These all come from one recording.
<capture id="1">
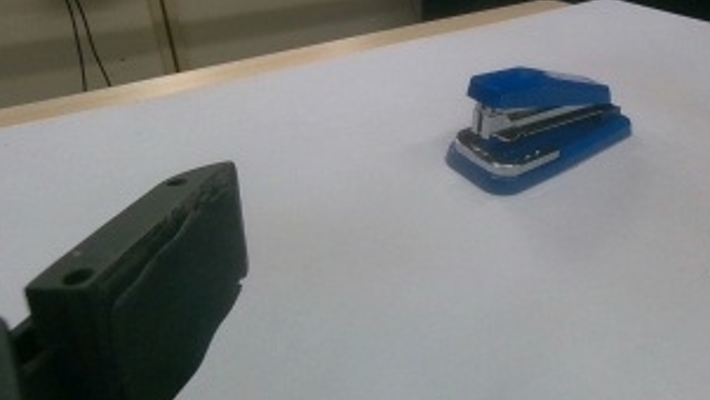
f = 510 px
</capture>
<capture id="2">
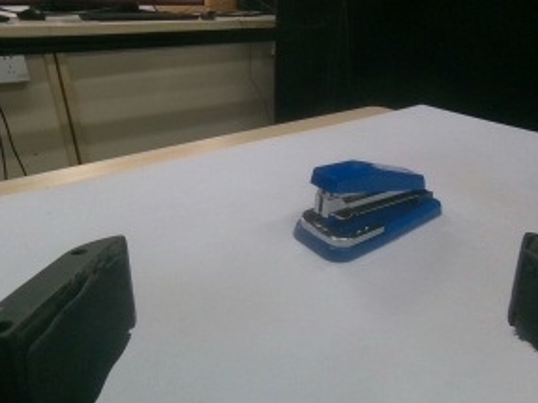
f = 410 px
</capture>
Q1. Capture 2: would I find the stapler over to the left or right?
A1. right

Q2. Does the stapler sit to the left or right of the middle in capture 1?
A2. right

